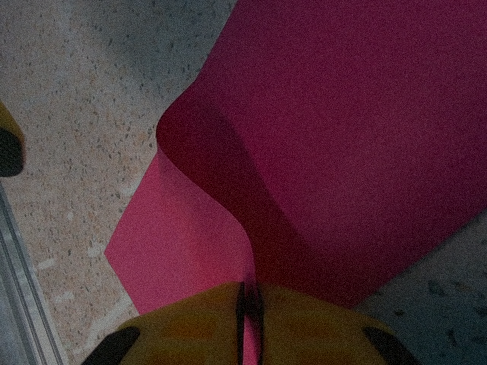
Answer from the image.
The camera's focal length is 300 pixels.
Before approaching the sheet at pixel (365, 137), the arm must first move 3 cm right and 5 cm up.
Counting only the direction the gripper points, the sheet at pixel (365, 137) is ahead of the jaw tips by 1 cm.
